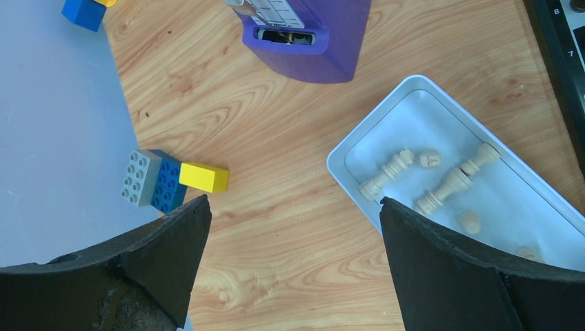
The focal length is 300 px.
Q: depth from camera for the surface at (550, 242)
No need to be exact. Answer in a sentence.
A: Seen from the camera, the surface at (550, 242) lies at a depth of 22cm.
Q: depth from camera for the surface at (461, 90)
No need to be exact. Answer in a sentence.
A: Seen from the camera, the surface at (461, 90) lies at a depth of 25cm.
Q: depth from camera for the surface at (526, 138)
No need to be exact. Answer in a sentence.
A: Seen from the camera, the surface at (526, 138) lies at a depth of 23cm.
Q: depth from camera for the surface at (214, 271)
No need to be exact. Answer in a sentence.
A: Seen from the camera, the surface at (214, 271) lies at a depth of 36cm.
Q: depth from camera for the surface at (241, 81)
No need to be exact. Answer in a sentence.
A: Seen from the camera, the surface at (241, 81) lies at a depth of 33cm.
